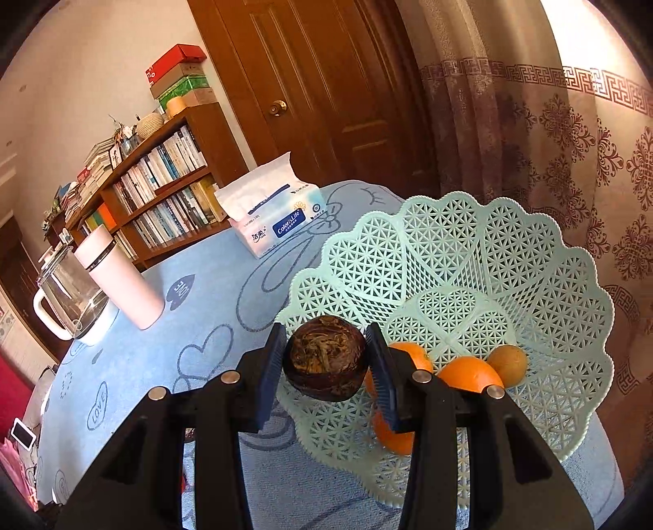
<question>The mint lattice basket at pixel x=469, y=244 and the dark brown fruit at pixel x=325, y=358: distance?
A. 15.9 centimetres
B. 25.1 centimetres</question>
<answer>A</answer>
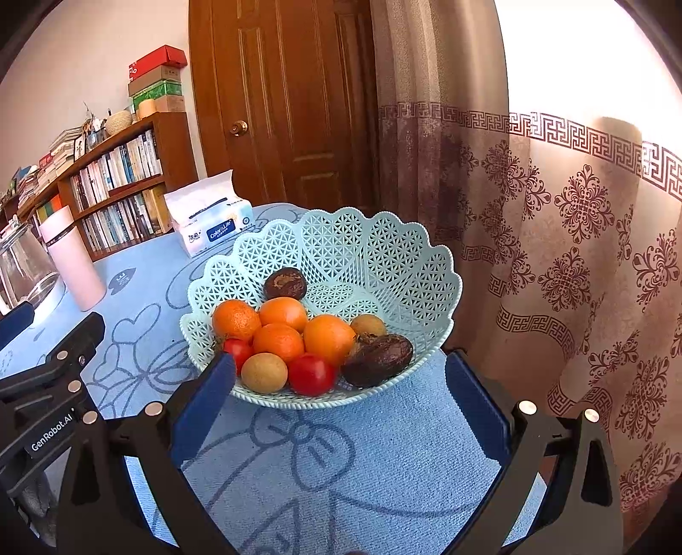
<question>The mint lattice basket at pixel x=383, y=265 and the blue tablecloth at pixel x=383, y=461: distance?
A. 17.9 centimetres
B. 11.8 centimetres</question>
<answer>A</answer>
